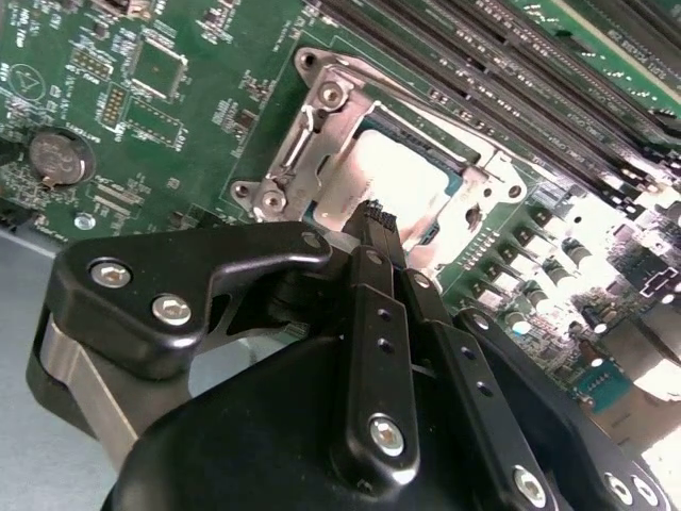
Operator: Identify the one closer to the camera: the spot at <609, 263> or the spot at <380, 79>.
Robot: spot at <380, 79>
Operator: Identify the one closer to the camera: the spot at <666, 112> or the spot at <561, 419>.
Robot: spot at <561, 419>
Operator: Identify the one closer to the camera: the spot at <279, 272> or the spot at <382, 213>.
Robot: spot at <279, 272>
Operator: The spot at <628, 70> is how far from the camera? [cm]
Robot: 12.4
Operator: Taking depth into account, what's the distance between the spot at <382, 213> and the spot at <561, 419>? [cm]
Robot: 8.9
